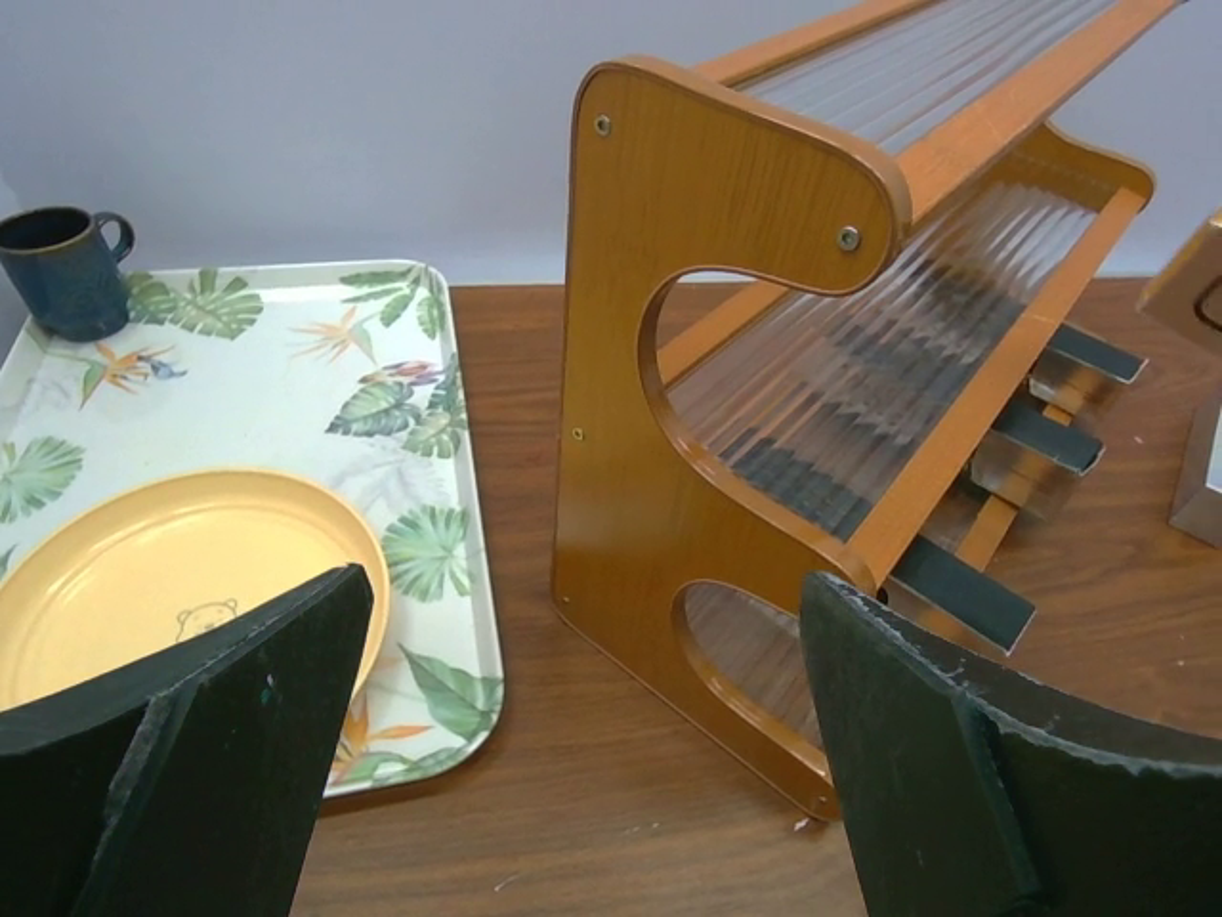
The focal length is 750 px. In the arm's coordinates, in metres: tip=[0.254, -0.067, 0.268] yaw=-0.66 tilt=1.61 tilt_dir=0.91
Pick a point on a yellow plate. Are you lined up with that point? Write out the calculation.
Yellow plate: pixel (184, 553)
Going straight down, the gripper lands at: (558, 915)
Error right in the picture: about -0.226 m
Error up in the picture: about 0.177 m
Picture right, in the arm's axes = (cos(yaw), sin(yaw)) = (cos(-0.66), sin(-0.66)) = (0.790, -0.613)
Picture up, in the arm's axes = (-sin(yaw), cos(yaw)) = (0.613, 0.790)
Move = error right * picture right + error up * picture up = -0.226 * (0.790, -0.613) + 0.177 * (0.613, 0.790) = (-0.070, 0.278) m
Target = tip + move = (0.254, -0.067) + (-0.070, 0.278) = (0.184, 0.211) m
Length of the move = sqrt((-0.070)^2 + 0.278^2) = 0.287 m
Lined up (within 0.02 m)? 0.287 >= 0.02, so no
